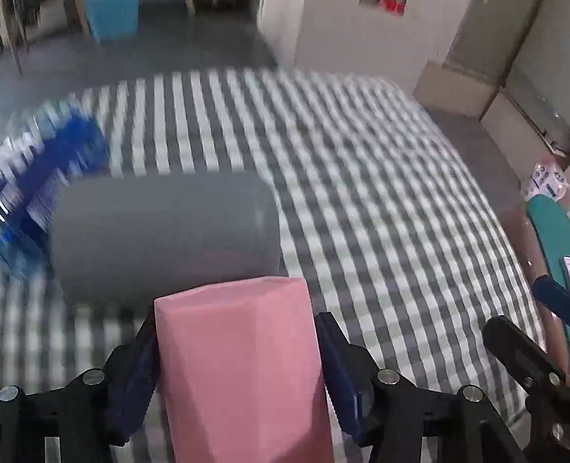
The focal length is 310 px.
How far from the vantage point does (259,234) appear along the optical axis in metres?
0.130

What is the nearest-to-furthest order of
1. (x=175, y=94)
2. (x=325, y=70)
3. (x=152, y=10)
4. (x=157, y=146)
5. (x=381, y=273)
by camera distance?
1. (x=381, y=273)
2. (x=157, y=146)
3. (x=175, y=94)
4. (x=325, y=70)
5. (x=152, y=10)

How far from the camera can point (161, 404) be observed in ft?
0.439

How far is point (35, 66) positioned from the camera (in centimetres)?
115.0

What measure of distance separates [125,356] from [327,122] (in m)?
0.260

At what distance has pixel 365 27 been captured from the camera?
949 millimetres

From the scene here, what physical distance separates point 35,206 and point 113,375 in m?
0.123

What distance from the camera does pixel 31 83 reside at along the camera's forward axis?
1.058 meters

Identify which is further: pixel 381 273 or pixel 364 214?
pixel 364 214

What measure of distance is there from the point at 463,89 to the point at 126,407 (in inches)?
70.43

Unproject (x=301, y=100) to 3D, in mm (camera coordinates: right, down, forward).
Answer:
(20, -131, 287)

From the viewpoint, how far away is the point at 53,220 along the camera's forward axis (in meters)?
0.104

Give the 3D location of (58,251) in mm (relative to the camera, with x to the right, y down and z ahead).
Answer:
(-94, 8, 103)

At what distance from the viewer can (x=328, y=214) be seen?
221mm

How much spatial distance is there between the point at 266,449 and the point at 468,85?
1783mm

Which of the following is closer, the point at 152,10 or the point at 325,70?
the point at 325,70

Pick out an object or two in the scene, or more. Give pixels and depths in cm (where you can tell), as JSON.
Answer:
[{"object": "blue-labelled water bottle", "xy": [38, 189]}, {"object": "grey cylindrical tumbler", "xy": [162, 233], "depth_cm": 11.7}, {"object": "checked tablecloth", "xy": [375, 198], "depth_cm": 23.9}]

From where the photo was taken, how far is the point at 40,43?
1315 millimetres
